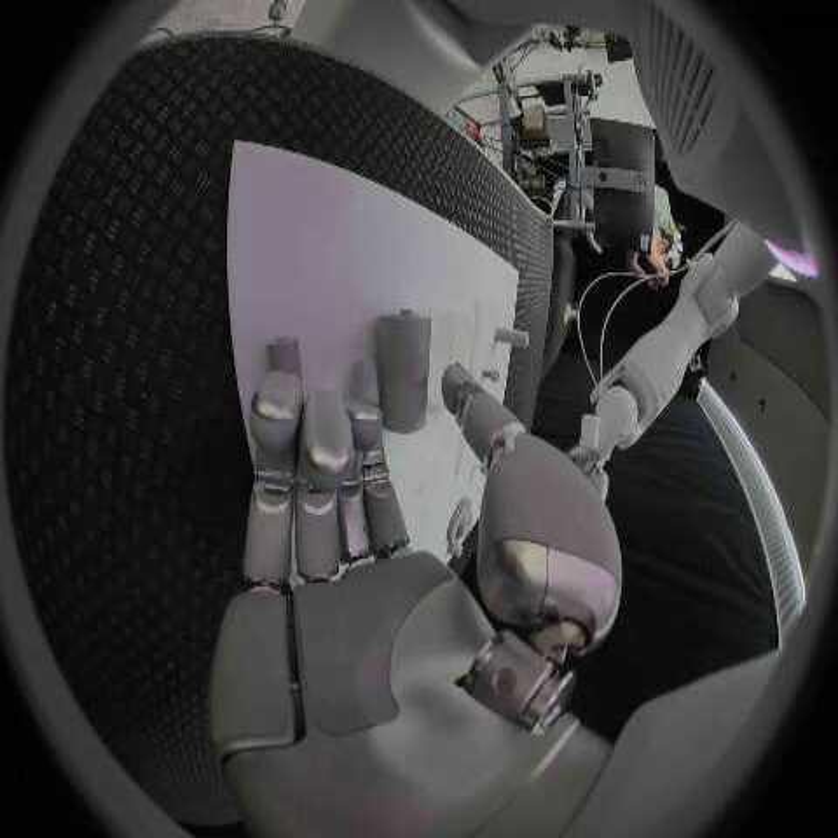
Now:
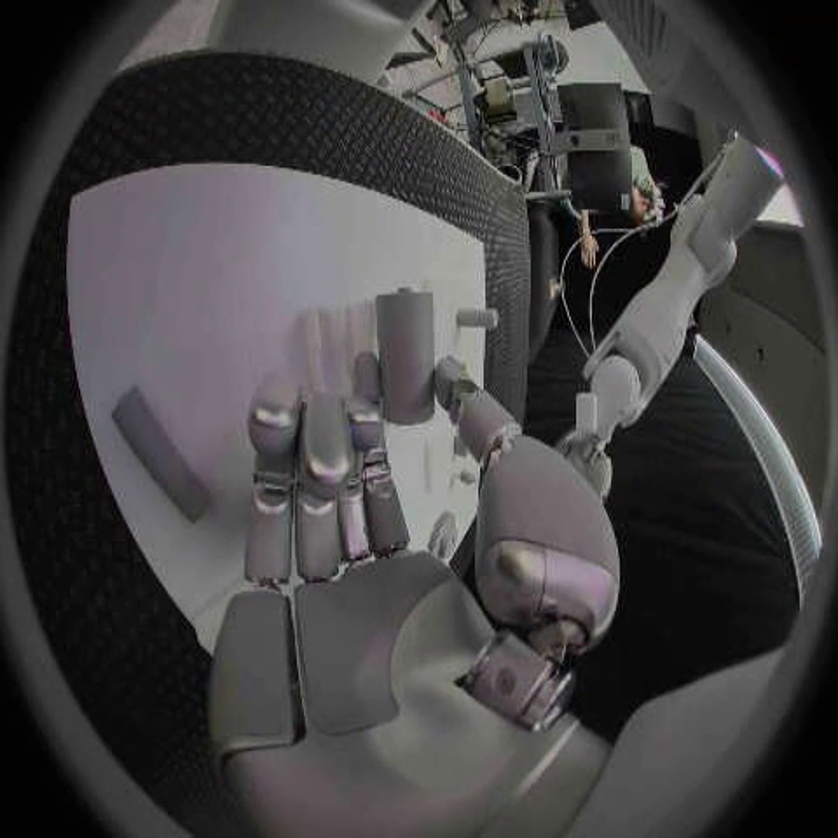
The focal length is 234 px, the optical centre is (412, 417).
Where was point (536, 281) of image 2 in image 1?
[554, 306]
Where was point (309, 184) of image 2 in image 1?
[413, 211]
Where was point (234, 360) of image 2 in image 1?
[353, 337]
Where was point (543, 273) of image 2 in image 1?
[561, 298]
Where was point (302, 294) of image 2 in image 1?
[402, 298]
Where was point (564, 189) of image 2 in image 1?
[588, 222]
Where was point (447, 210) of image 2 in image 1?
[495, 243]
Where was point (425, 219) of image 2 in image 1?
[480, 250]
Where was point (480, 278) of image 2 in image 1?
[512, 302]
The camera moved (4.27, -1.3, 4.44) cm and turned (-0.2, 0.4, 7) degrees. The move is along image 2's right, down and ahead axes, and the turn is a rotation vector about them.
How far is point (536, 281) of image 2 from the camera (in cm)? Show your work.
Match in image 1: (554, 306)
Lens distortion: too large to triangulate
Depth: about 116.0 cm
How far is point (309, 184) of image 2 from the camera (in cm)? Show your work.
Match in image 1: (413, 211)
Lens distortion: too large to triangulate
Depth: about 9.9 cm
